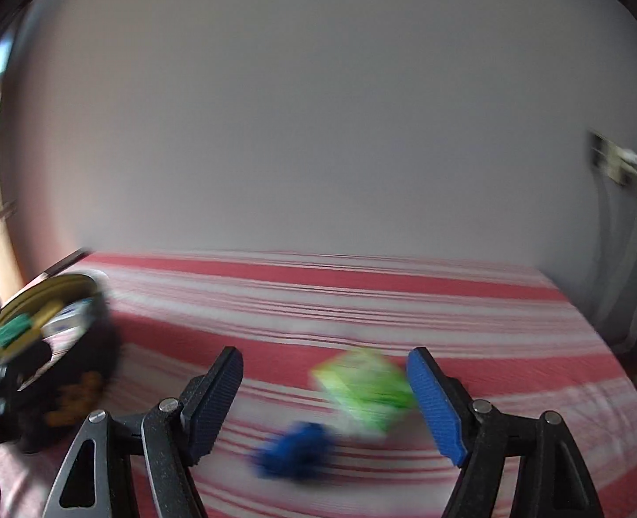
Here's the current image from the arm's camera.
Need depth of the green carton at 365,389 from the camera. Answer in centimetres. 15 centimetres
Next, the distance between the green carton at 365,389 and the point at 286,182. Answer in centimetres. 28 centimetres
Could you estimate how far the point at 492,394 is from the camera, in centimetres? 16 centimetres
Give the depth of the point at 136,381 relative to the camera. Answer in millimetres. 180 millimetres
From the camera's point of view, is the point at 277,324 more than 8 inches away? yes
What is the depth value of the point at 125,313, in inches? 11 inches
